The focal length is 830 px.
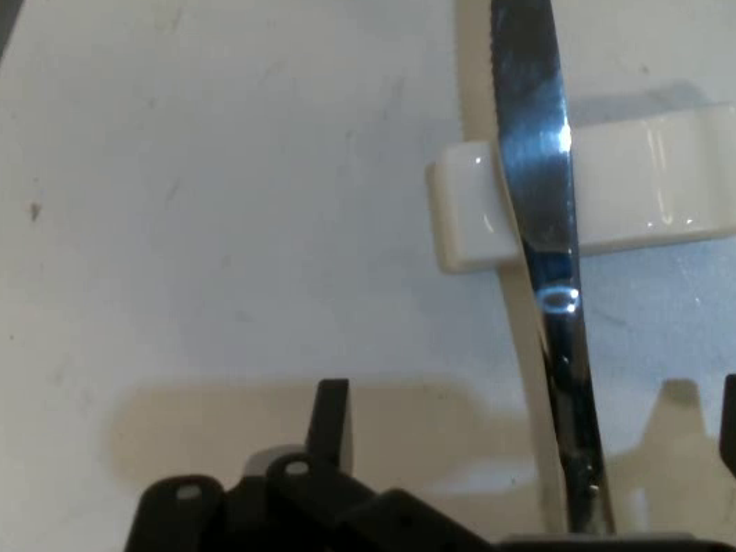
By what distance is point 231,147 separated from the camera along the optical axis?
0.235 meters

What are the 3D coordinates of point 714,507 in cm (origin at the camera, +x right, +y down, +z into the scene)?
(8.6, 5.7, 20.9)

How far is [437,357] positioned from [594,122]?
0.076 m

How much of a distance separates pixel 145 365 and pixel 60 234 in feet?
0.148

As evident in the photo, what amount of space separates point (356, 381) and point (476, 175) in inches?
2.49

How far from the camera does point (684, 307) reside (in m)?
0.216

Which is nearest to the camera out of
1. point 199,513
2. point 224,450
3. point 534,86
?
point 199,513

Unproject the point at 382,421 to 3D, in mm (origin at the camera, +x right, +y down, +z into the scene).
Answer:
(4, 38, 221)

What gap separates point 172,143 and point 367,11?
2.62 inches

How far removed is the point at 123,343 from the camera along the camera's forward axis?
0.232 meters

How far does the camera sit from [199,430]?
226mm

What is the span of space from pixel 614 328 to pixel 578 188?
0.038 m

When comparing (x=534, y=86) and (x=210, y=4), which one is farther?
(x=210, y=4)

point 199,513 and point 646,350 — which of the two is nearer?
point 199,513

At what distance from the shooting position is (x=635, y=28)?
0.741 feet

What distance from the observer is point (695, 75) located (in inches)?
8.76

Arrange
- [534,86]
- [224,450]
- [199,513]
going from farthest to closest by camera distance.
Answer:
[224,450] > [534,86] > [199,513]

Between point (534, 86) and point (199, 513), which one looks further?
point (534, 86)

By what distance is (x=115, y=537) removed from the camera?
22.5cm

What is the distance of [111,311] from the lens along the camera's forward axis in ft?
0.766

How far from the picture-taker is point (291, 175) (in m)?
0.232

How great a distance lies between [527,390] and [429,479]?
34 mm

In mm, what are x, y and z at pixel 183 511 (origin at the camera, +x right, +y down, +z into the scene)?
(-26, 33, 118)
